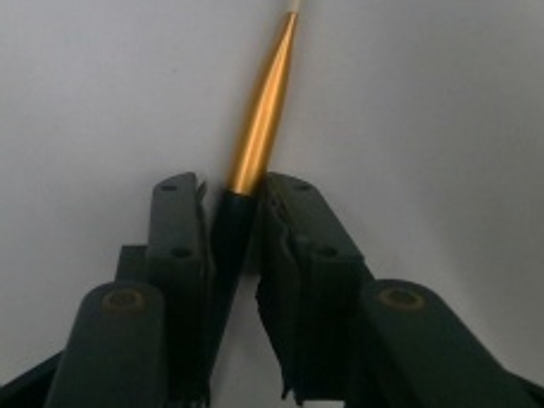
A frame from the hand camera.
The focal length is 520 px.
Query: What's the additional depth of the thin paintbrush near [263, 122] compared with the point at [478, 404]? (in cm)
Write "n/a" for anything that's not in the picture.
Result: 5.1 centimetres
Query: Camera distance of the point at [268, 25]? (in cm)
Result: 10.3 centimetres
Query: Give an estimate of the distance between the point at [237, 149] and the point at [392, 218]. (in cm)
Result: 3.6 centimetres
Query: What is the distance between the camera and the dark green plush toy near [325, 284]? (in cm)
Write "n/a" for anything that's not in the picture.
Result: n/a
